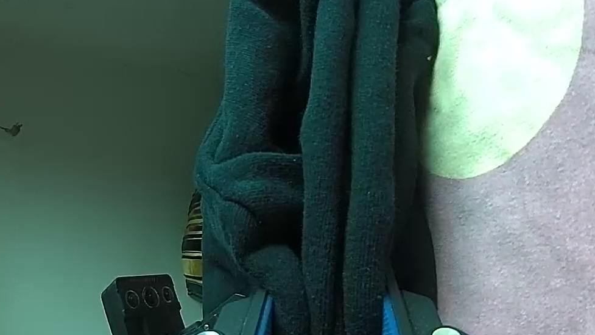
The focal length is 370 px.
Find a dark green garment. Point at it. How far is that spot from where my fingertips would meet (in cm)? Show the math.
Where the fingertips would meet: pixel (333, 276), depth ≈ 12.9 cm
Dark green garment: pixel (307, 157), depth ≈ 10.8 cm
Ahead = object depth − fingertip depth = 10.8 − 12.9 = -2.1 cm
Right of the fingertips ≈ -0.8 cm
Down from the fingertips ≈ -4.1 cm
Total distance = √(ahead² + right² + down²) = √((-2.1)² + (-0.8)² + (-4.1)²) = 4.7 cm
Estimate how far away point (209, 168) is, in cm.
11.3
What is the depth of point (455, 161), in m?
0.111
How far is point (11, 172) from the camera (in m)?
0.843
